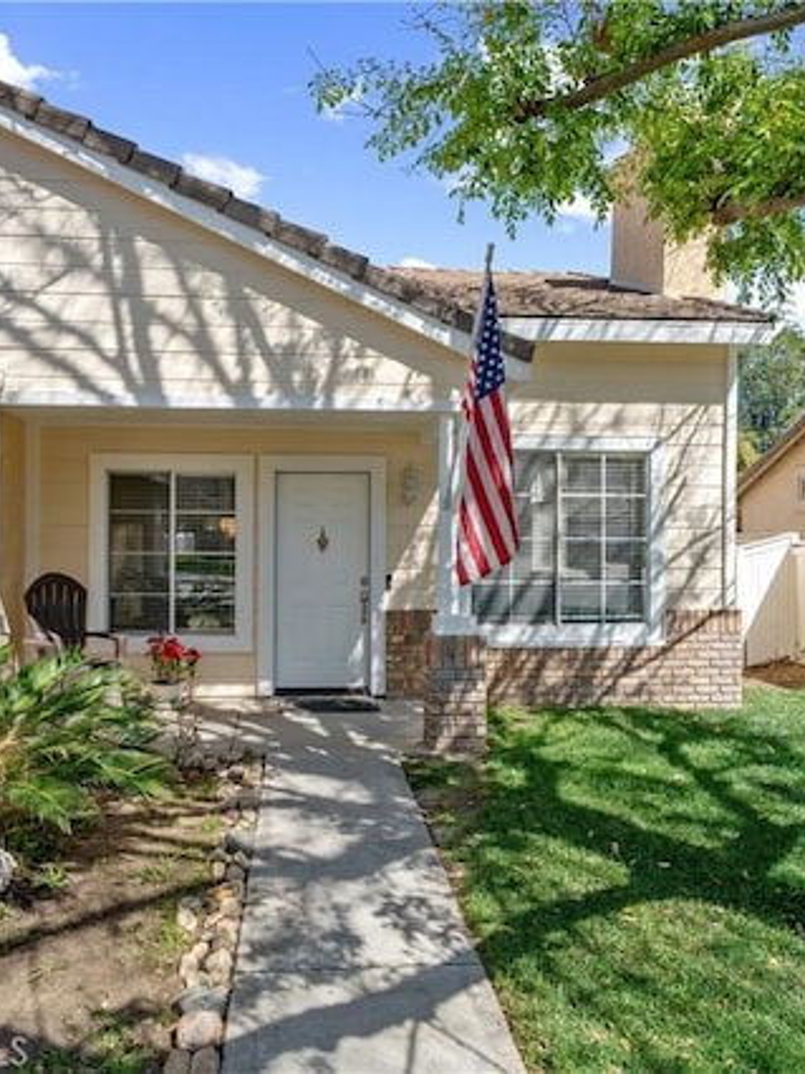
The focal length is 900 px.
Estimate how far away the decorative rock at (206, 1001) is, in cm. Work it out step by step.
Edges: (177, 1000), (228, 997)
Physical size ~ 20.7 cm
Apparent size = sqrt((228 - 177)**2 + (1000 - 997)**2) = 51 px
Distance = focal length * physical size / apparent size = 900 * 20.7 / 51 = 365.3 cm
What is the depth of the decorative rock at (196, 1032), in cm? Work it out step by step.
Edges: (174, 1030), (223, 1030)
Physical size ~ 18.9 cm
Apparent size = 223 - 174 = 49 px
Distance = focal length * physical size / apparent size = 900 * 18.9 / 49 = 347.1 cm
